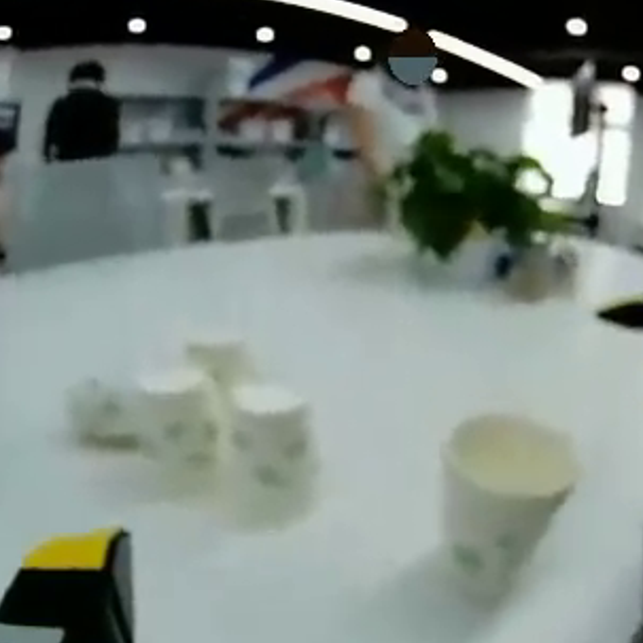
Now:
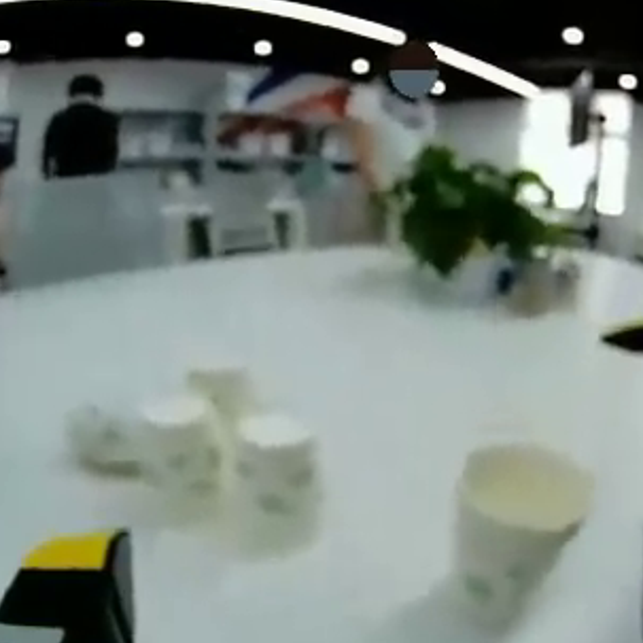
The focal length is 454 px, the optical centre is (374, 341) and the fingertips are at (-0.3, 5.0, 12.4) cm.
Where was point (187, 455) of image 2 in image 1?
[184, 424]
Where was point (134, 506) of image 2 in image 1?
[132, 478]
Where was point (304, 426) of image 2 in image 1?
[298, 394]
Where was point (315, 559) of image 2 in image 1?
[309, 530]
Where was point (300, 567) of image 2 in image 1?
[295, 539]
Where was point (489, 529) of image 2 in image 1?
[478, 499]
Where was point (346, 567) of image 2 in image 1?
[339, 538]
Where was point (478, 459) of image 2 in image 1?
[466, 428]
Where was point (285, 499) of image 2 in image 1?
[280, 471]
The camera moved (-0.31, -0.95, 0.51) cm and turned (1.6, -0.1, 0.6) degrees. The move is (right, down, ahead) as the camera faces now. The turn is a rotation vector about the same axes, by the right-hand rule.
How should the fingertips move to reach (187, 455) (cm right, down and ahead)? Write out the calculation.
In image 1: (184, 424)
Lens distortion: too large to triangulate
Estimated depth ≈ 27.0 cm
Right of the camera ≈ -12.1 cm
Down from the camera ≈ 7.4 cm
From the fingertips = (right, down, depth) - fingertips = (-12.1, 7.4, 27.0) - (-0.3, 5.0, 12.4) = (-11.8, 2.4, 14.6) cm
Between the fingers? no
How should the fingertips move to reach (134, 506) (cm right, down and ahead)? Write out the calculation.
In image 1: (132, 478)
Lens distortion: too large to triangulate
Estimated depth ≈ 29.4 cm
Right of the camera ≈ -18.3 cm
Down from the camera ≈ 12.5 cm
From the fingertips = (right, down, depth) - fingertips = (-18.3, 12.5, 29.4) - (-0.3, 5.0, 12.4) = (-18.0, 7.5, 17.0) cm
Between the fingers? no
